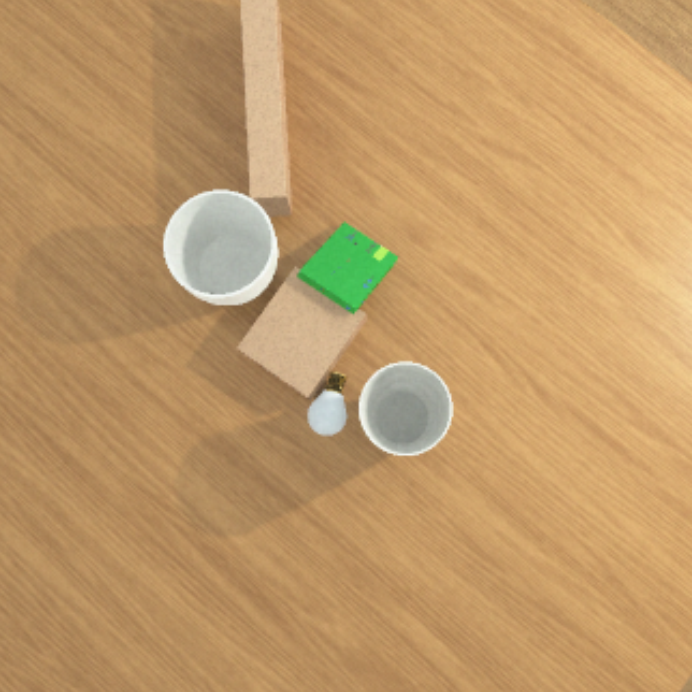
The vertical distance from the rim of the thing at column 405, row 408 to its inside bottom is 3.5 inches.
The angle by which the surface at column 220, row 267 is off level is 0°.
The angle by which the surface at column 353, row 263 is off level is 28°.
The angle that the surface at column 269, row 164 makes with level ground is 0°.
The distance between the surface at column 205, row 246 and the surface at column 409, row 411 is 9.3 inches.
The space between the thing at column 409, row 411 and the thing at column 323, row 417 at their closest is 0.8 inches.
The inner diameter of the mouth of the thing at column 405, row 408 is 2.7 inches.
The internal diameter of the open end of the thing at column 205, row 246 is 3.4 inches.
